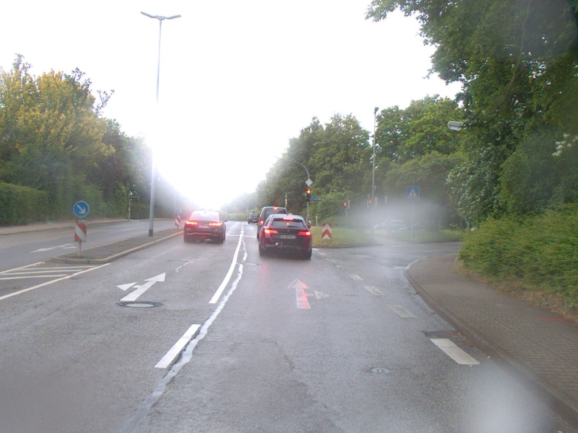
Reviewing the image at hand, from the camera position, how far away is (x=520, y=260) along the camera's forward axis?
43.6ft

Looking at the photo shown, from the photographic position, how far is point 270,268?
1835 cm

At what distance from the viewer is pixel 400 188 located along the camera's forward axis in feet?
144

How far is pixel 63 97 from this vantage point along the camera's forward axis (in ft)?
155

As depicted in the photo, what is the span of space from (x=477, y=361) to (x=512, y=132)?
12.3 m

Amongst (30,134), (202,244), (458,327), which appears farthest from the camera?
(30,134)

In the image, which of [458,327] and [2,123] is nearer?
[458,327]

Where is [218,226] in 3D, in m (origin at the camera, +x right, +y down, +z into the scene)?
(-3.25, 0.46, 29.46)

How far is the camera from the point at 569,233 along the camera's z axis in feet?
34.9

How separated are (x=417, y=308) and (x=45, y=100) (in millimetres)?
42079

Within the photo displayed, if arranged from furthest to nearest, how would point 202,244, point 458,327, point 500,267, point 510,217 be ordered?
point 202,244
point 510,217
point 500,267
point 458,327

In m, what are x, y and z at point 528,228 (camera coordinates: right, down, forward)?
(5.21, 0.24, 13.58)

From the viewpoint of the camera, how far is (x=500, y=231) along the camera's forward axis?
14.7 m

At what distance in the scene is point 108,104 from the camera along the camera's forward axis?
51254 millimetres

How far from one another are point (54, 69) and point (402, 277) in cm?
4025

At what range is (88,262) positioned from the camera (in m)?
17.5

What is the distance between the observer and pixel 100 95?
5128cm

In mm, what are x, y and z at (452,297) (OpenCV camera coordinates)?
(3185, 1496, 12196)

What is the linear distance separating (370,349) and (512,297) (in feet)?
18.1

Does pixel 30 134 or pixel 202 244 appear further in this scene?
pixel 30 134

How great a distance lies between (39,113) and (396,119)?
41439 mm

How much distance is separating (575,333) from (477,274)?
30.4 feet

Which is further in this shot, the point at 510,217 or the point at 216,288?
the point at 510,217
